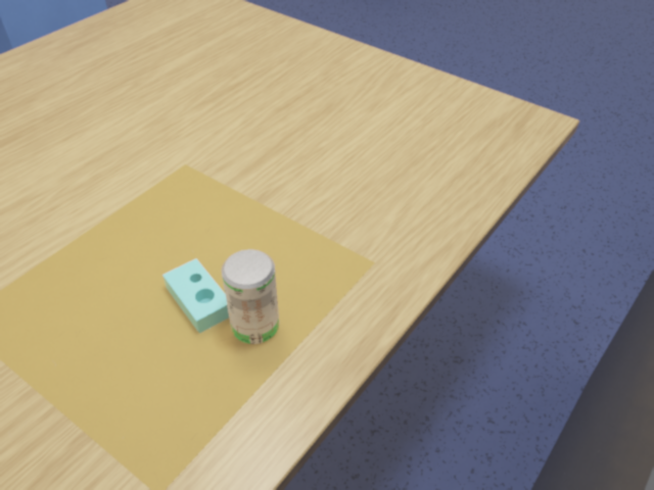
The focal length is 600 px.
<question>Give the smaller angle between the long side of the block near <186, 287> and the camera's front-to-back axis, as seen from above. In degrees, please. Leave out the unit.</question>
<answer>37</answer>
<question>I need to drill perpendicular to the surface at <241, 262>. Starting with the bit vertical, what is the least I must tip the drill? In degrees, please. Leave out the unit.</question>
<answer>0</answer>
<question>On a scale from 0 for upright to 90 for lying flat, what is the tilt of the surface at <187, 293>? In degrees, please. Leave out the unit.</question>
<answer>90</answer>
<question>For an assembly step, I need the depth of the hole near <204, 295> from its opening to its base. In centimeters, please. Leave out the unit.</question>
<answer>2.2</answer>
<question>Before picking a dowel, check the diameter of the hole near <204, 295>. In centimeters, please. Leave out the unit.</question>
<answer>2.7</answer>
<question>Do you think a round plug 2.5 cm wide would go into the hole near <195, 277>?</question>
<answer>Nope.</answer>
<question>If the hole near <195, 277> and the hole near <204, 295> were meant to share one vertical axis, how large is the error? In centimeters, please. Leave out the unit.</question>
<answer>3.7</answer>
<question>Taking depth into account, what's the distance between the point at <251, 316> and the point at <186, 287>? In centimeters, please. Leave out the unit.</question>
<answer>13.3</answer>
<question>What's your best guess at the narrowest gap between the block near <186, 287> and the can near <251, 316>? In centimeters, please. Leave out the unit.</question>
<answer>0.4</answer>
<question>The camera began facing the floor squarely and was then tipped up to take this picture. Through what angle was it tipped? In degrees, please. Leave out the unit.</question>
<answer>45</answer>
